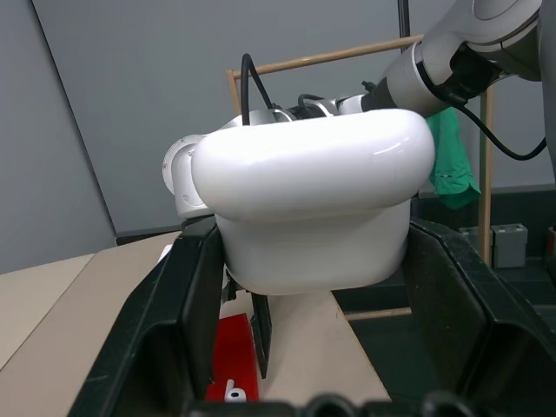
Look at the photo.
how much farther pixel column 460, row 23 is than pixel column 228, row 200 (centimeters): 19.6
how much farther pixel column 43, row 307 is than pixel column 3, row 354 (centimeters): 8.7
how much farther pixel column 219, row 399 is than pixel column 466, row 377 (centimeters): 19.8
pixel column 248, row 357 camera range (centimeters): 29.1
real distance pixel column 460, row 23 to pixel column 466, row 377 (centimeters): 29.4
